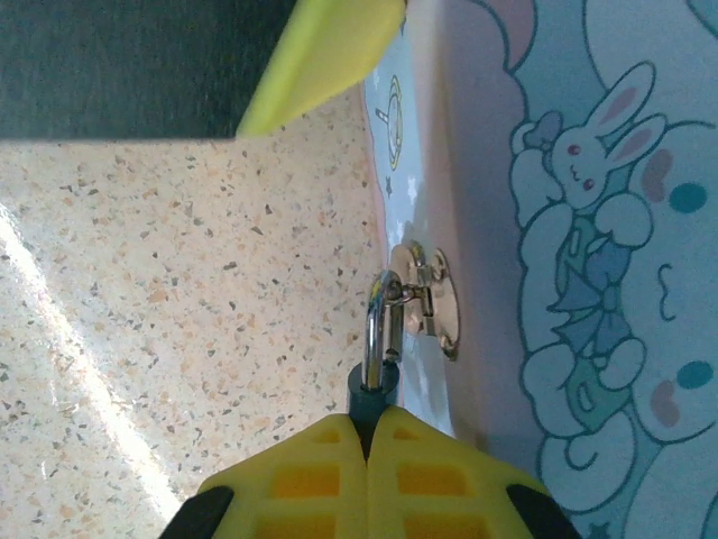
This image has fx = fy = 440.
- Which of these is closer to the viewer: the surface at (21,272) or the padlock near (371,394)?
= padlock near (371,394)
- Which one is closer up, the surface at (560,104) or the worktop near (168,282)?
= surface at (560,104)
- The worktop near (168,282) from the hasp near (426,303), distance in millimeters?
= 84
